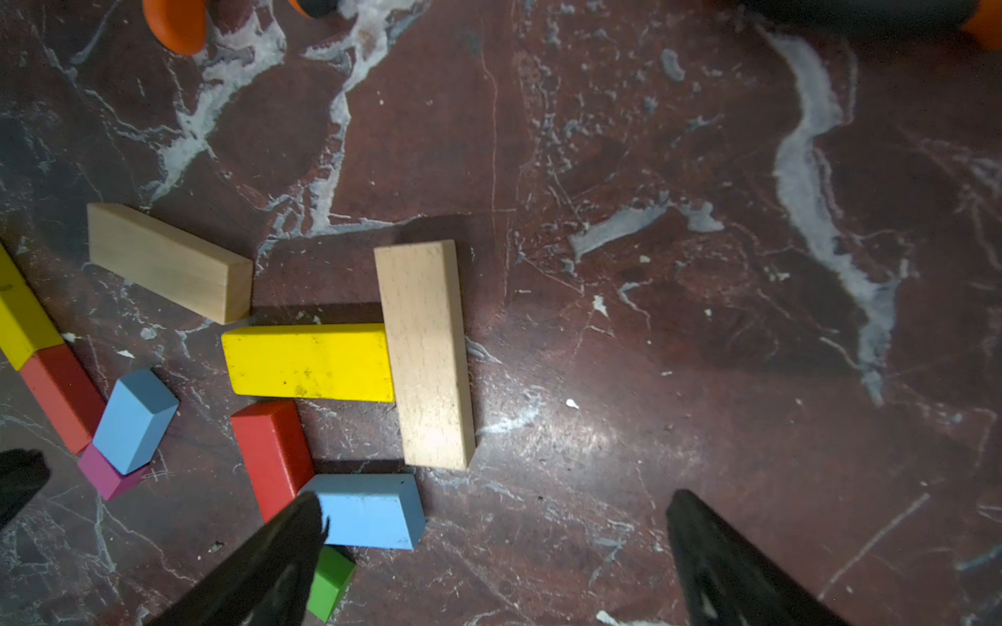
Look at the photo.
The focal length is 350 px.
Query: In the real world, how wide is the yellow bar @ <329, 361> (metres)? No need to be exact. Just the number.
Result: 0.03
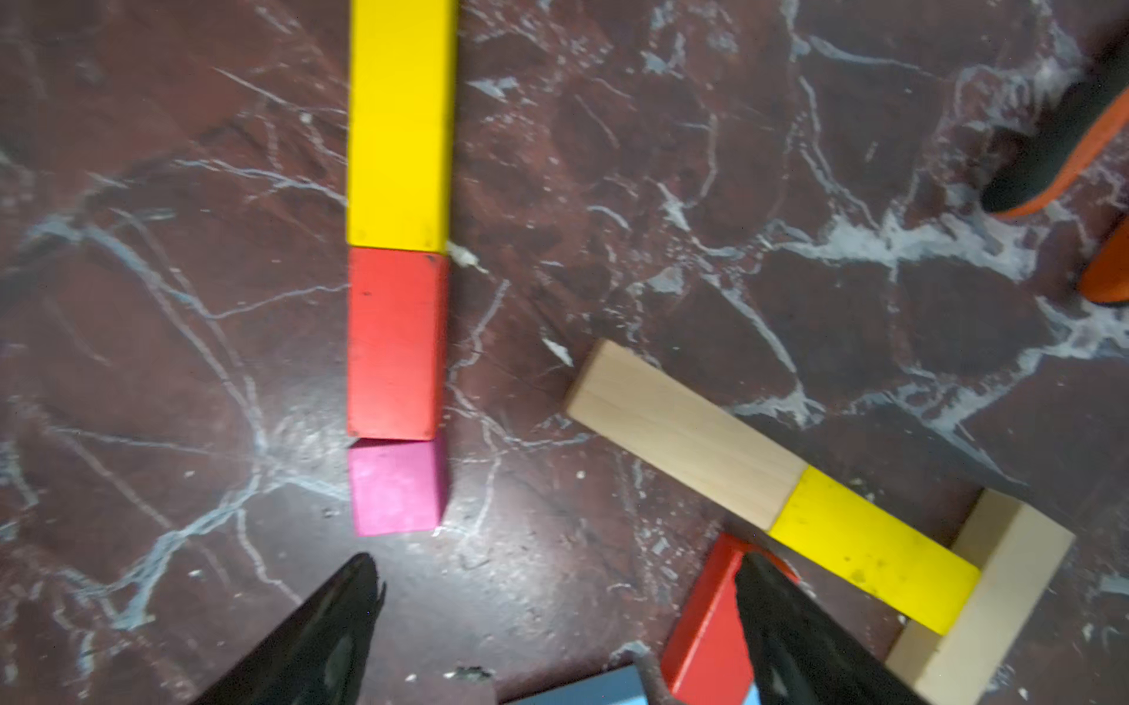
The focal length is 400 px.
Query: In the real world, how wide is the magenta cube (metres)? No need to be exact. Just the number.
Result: 0.03
